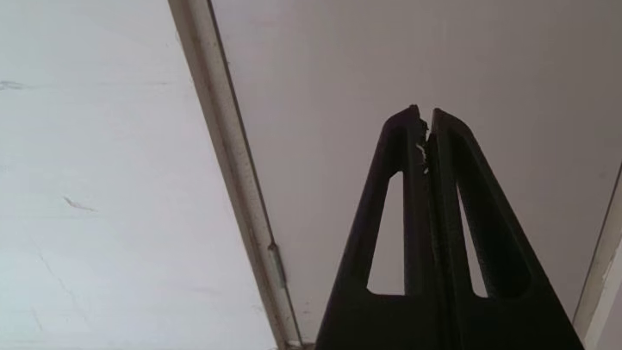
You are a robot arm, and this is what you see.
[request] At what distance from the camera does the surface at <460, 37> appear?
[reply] It's roughly 609 millimetres from the lens.
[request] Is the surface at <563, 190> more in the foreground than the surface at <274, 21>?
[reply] no
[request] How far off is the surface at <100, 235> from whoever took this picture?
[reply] 869 millimetres, roughly.
